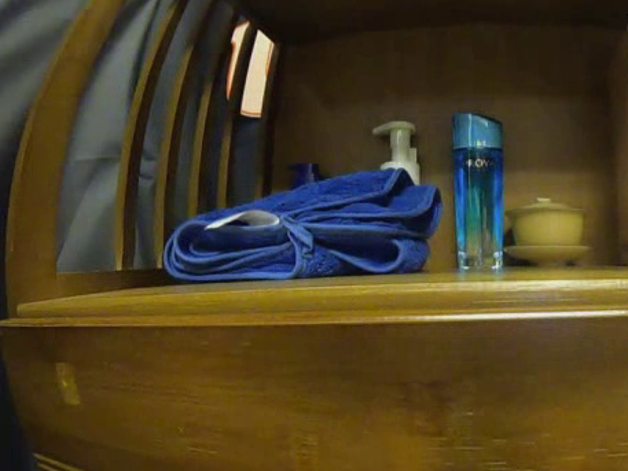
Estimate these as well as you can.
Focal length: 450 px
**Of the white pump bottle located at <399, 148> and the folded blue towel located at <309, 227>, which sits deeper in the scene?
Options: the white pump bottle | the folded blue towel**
the white pump bottle

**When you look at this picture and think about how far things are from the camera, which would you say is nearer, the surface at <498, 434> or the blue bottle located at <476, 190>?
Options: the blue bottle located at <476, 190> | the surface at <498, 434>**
the surface at <498, 434>

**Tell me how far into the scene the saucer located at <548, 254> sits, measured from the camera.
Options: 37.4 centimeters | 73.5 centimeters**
37.4 centimeters

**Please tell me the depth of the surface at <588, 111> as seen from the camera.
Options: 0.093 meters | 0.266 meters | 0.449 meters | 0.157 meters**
0.449 meters

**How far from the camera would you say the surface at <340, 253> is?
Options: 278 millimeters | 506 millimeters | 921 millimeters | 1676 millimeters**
278 millimeters

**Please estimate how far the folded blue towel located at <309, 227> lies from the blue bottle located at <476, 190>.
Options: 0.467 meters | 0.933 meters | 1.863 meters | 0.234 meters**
0.234 meters

